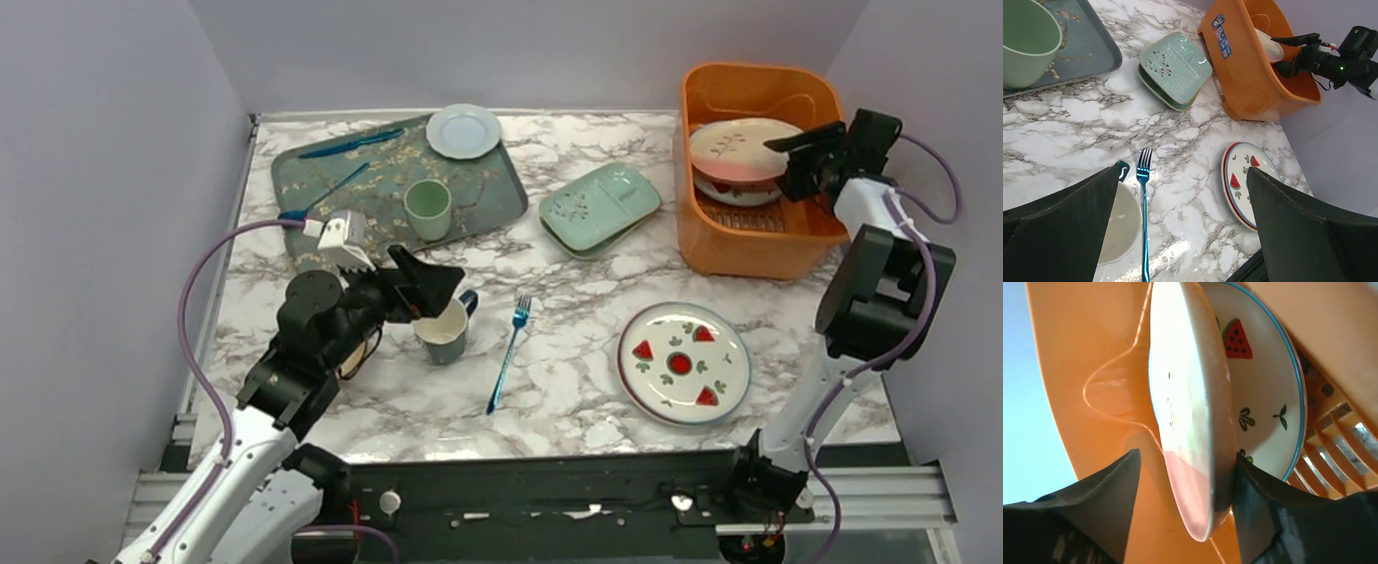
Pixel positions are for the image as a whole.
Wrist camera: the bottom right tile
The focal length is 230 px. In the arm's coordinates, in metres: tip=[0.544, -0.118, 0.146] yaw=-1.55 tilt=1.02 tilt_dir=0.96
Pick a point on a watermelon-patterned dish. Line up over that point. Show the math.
Watermelon-patterned dish: at (1261, 382)
Where the gripper would land: (1256, 428)
Offset right in the picture ≈ 0.002 m
Offset up in the picture ≈ 0.039 m
Picture right, in the arm's axes = (cos(yaw), sin(yaw)) = (cos(-1.55), sin(-1.55)) = (0.021, -1.000)
Picture up, in the arm's axes = (-sin(yaw), cos(yaw)) = (1.000, 0.021)
Move = offset right × picture right + offset up × picture up = 0.002 × (0.021, -1.000) + 0.039 × (1.000, 0.021) = (0.039, -0.001) m
Target = tip + move = (0.544, -0.118) + (0.039, -0.001) = (0.583, -0.119) m
Distance to move = √(0.039² + (-0.001)²) = 0.039 m
Lined up before moving (within 0.02 m)? 0.039 ≥ 0.02, so no
